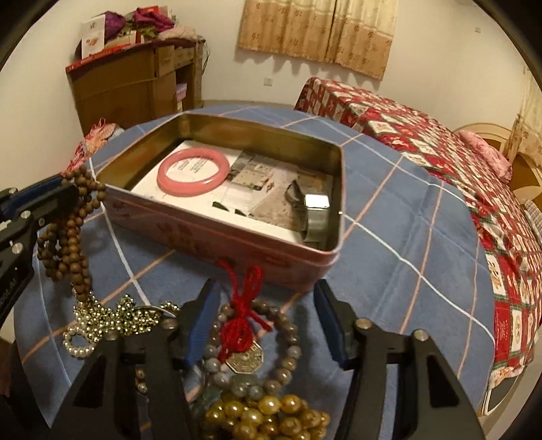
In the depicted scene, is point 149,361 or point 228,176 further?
point 228,176

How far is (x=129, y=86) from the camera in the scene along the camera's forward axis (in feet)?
2.26

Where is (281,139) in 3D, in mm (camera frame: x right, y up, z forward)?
(19, 102, 215)

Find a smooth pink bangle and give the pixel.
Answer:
(193, 173)

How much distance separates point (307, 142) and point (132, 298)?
218 mm

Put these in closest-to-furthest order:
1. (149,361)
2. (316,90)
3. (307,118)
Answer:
(149,361)
(307,118)
(316,90)

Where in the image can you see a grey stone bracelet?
[281, 355]

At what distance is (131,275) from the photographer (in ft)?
0.43

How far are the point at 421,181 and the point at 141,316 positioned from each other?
1.255 ft

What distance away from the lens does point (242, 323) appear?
111mm

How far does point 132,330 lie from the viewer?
96mm

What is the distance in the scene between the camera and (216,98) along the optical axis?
181.1cm

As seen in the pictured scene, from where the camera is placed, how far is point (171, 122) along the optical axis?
8.02 inches

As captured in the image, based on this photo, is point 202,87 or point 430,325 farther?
point 202,87

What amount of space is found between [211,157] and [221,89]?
207.4 cm

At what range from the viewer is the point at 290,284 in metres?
0.13

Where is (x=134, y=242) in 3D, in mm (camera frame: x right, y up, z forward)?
(-108, -9, 148)

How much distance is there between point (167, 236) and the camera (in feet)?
0.45

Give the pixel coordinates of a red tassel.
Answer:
(242, 315)

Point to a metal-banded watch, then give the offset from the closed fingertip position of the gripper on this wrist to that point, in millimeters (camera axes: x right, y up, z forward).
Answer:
(313, 213), offset (36, 50, 24)

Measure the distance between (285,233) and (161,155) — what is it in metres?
0.17
